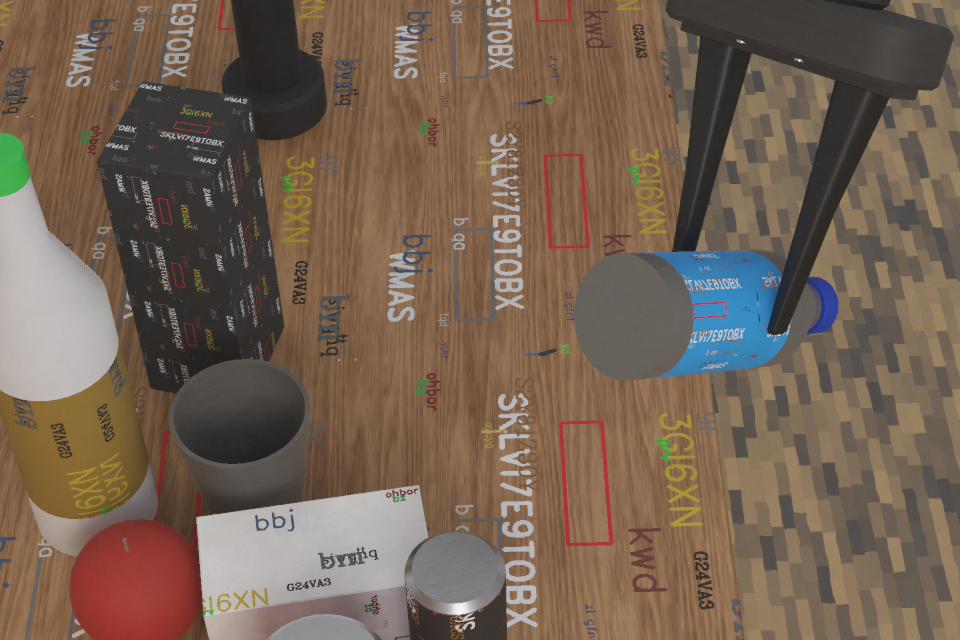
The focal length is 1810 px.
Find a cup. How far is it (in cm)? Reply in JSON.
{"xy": [243, 431], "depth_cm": 113.6}
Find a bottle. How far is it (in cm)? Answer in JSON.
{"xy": [691, 313], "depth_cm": 82.6}
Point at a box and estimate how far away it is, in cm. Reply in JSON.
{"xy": [192, 231], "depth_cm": 107.9}
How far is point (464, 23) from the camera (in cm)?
146.2
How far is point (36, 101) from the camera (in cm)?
140.7
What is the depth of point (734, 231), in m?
2.311
